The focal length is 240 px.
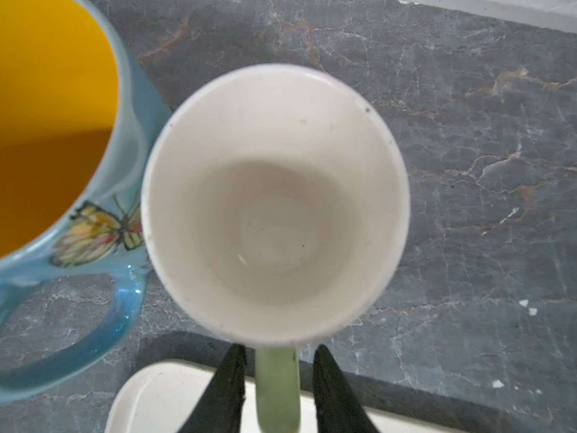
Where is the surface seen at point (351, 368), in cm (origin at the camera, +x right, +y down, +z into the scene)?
(4.2, 9.5, 16.4)

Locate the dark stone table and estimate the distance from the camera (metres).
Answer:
(509,188), 0.186 metres

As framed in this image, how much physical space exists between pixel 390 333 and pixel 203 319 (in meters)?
0.144

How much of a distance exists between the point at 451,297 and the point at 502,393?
0.204ft

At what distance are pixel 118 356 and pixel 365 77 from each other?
0.265 metres

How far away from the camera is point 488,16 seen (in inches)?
8.24

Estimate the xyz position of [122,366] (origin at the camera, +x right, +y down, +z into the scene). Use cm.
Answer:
(-11.3, 9.5, 16.0)

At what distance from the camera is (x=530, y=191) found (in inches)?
7.34

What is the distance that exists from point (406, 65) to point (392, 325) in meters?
0.188

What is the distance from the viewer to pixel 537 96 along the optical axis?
199 mm

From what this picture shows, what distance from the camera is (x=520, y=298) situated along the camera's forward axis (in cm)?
17.4

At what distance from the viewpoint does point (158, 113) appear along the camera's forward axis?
8.2 centimetres

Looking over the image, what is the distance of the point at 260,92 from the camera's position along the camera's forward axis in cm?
8.7

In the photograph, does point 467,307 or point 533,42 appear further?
point 533,42

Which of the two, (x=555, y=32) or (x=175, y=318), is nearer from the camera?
(x=175, y=318)

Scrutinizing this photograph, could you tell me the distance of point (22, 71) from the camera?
89 mm

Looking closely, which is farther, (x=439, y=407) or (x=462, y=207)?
(x=462, y=207)

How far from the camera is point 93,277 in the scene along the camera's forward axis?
168mm
